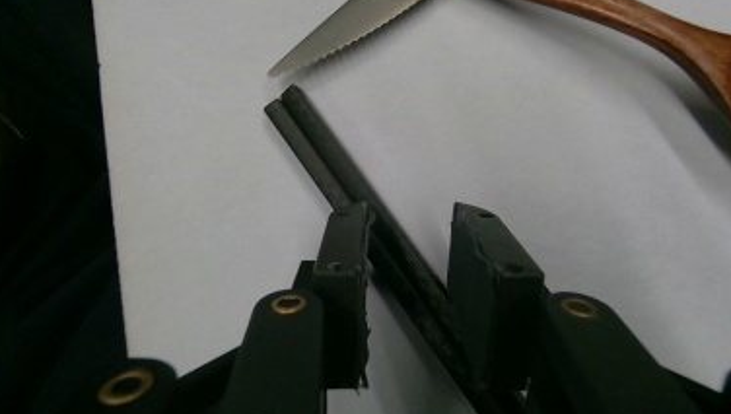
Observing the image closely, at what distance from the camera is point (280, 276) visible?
0.11 m

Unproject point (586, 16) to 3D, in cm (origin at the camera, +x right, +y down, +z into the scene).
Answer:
(6.5, -5.6, 12.4)

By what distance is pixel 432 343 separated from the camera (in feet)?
0.31

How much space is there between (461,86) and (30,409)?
20.6 centimetres

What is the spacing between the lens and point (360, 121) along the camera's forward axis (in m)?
0.13

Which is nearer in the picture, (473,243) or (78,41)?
(473,243)

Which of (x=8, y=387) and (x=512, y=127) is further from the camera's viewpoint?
(x=8, y=387)

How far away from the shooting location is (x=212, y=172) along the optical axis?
125 mm

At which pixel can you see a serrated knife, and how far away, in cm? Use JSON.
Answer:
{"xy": [358, 16], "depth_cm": 13.5}

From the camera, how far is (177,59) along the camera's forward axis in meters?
0.14

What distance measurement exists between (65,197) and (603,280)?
0.23 metres

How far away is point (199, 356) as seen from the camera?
106 mm

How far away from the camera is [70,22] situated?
232 mm

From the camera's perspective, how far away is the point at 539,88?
0.13 m

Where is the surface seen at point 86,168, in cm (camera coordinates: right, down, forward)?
(-13.8, -1.9, 20.8)

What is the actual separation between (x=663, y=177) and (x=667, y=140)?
13mm

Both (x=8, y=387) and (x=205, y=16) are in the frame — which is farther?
(x=8, y=387)

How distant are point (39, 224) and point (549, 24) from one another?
0.23 metres
